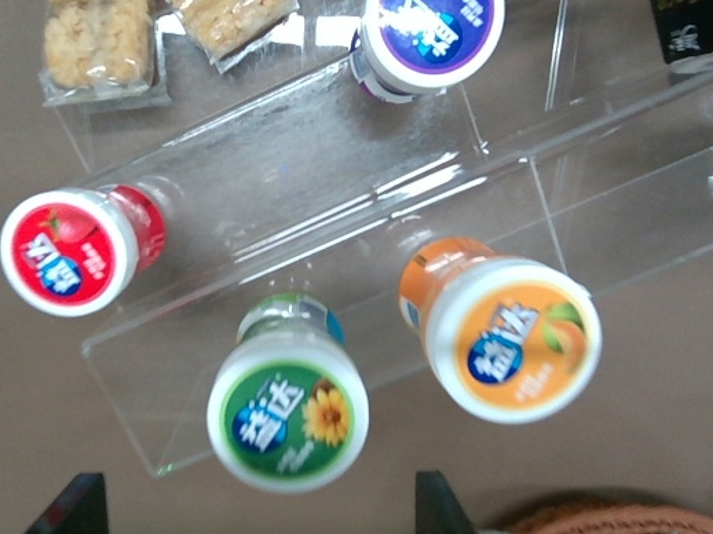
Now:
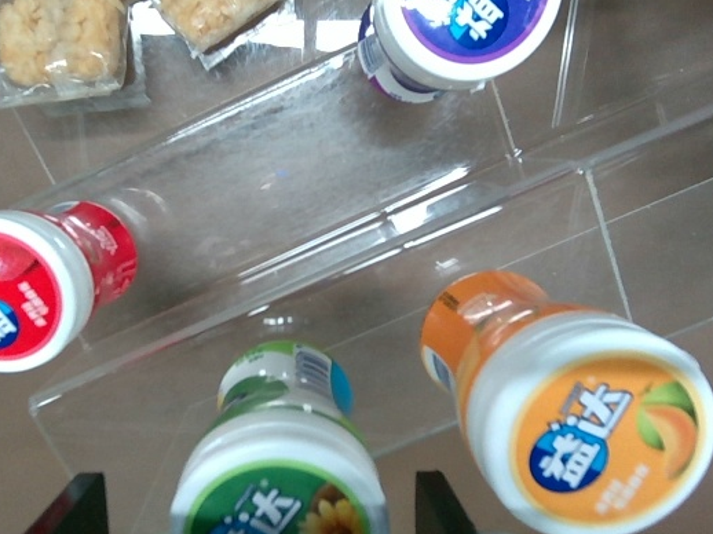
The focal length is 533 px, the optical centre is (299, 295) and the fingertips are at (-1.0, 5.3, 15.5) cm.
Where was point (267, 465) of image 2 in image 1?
[279, 364]
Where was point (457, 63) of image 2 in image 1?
[423, 74]
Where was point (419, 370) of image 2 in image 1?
[398, 319]
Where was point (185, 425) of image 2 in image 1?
[208, 364]
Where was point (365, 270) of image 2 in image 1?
[355, 238]
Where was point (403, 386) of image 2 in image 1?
[386, 333]
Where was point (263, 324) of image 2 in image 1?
[271, 285]
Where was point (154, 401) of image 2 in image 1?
[184, 344]
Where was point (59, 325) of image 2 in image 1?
[113, 278]
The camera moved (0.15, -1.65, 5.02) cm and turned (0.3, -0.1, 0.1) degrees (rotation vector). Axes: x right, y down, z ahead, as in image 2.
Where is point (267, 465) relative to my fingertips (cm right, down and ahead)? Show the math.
In image 1: (279, 364)
Lens distortion: small
Corrected for the turn = (279, 364) rotated by (-0.3, 0.1, -0.1) degrees = (280, 367)
Shift in y = 367 - 465 = -98 px
Pixels from centre = 367 - 295 = 72 px
Depth = (focal length × move down - pixels from centre × move ahead) / shift = (533 × (-1.65) - 72 × 5.02) / (-98) = (-879.45 - 361.44) / (-98) = -1240.89 / (-98) = 12.7 cm
Right of the camera = (x - centre x) × depth / focal length = (267 - 299) × 12.7 / 533 = -0.8 cm
Down from the camera = (y - centre y) × depth / focal length = (465 - 295) × 12.7 / 533 = 4.1 cm
From the fingertips = (right, down, depth) - fingertips = (-0.8, 4.1, 12.7) - (-1.0, 5.3, 15.5) = (0.2, -1.2, -2.8) cm
Between the fingers? maybe
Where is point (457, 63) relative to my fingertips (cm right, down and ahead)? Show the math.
In image 1: (423, 74)
Lens distortion: small
Corrected for the turn = (423, 74) rotated by (-0.3, 0.1, -0.1) degrees = (423, 77)
Shift in x = 423 - 457 = -34 px
Pixels from centre = 423 - 299 = 124 px
Depth = (focal length × move right - pixels from centre × move ahead) / shift = (533 × 0.15 - 124 × 5.02) / (-34) = (79.95 - 622.48) / (-34) = -542.53 / (-34) = 16.0 cm
Right of the camera = (x - centre x) × depth / focal length = (457 - 299) × 16.0 / 533 = 4.7 cm
Down from the camera = (y - centre y) × depth / focal length = (63 - 295) × 16.0 / 533 = -7.0 cm
From the fingertips = (right, down, depth) - fingertips = (4.7, -7.0, 16.0) - (-1.0, 5.3, 15.5) = (5.7, -12.3, 0.5) cm
Between the fingers? no
